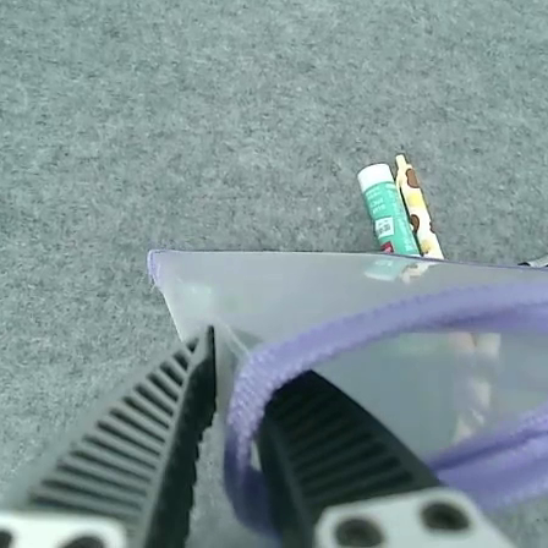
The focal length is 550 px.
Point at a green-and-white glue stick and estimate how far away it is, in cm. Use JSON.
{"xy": [387, 208], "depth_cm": 32.3}
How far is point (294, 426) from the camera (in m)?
0.099
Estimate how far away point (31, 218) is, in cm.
30.7
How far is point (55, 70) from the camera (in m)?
0.348
